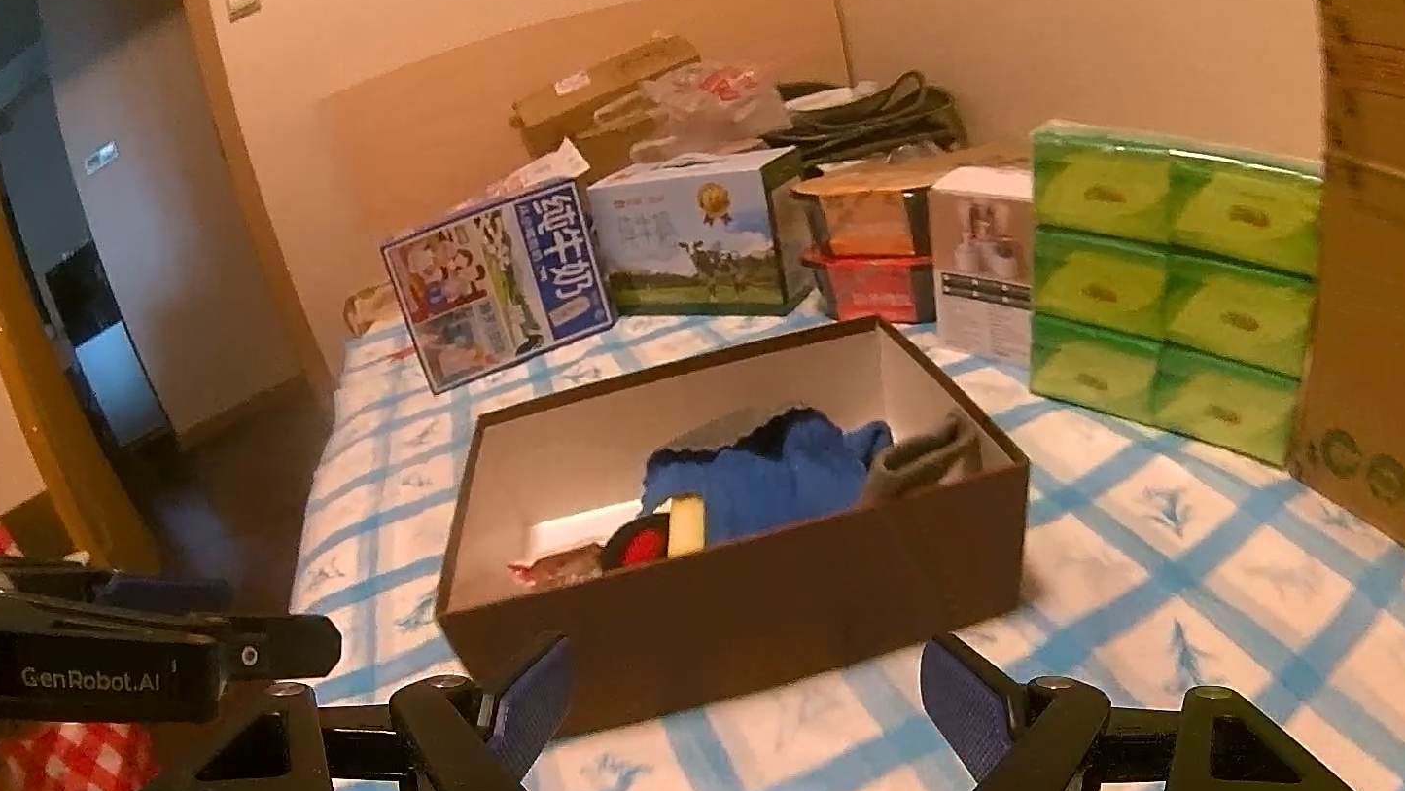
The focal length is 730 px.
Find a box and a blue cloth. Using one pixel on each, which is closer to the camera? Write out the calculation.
Box: pixel (800, 599), depth ~ 40.1 cm
Blue cloth: pixel (795, 468), depth ~ 47.8 cm
Comparison: 40.1 < 47.8
Answer: box
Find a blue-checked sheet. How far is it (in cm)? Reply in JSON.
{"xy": [1178, 564], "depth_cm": 44.4}
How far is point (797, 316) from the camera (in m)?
0.928
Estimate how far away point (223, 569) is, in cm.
173.0
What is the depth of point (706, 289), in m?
0.963
